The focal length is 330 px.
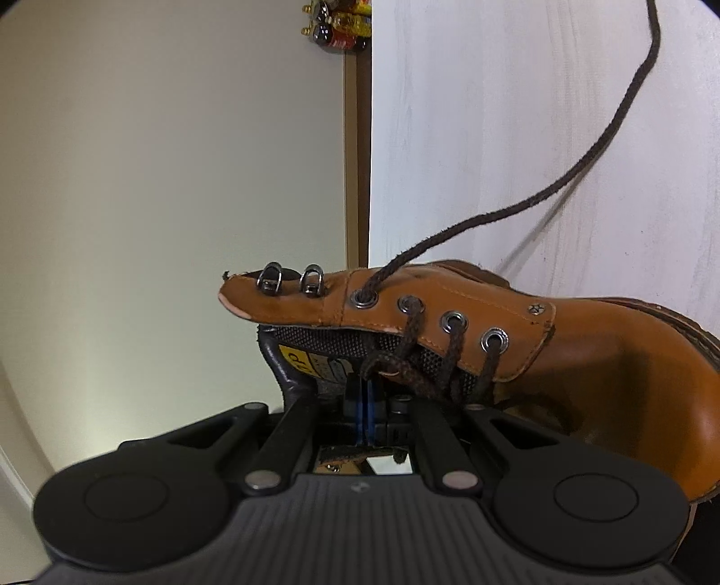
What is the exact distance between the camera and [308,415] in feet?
0.286

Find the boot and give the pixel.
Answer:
(608, 383)

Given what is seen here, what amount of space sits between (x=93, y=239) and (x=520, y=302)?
5.763ft

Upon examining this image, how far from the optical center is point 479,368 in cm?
10.1

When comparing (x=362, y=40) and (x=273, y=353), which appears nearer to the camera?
(x=273, y=353)

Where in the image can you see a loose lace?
(540, 198)

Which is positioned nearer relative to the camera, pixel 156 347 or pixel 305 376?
pixel 305 376

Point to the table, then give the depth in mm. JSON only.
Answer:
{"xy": [495, 113], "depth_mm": 182}

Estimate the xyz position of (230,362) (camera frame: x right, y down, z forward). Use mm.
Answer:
(-712, 297, 1691)

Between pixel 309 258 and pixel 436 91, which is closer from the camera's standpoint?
pixel 436 91

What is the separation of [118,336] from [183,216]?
70.3cm

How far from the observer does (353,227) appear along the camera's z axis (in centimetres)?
181.2

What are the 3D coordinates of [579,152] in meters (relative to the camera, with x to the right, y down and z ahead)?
(0.118, -0.084, 0.140)

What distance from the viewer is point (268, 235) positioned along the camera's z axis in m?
1.612

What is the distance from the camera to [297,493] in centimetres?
5.4

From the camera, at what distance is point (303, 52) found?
4.477 feet

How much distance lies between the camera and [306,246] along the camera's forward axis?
67.89 inches

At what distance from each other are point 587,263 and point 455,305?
106 mm

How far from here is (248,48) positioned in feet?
4.072

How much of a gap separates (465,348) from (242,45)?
184.9cm
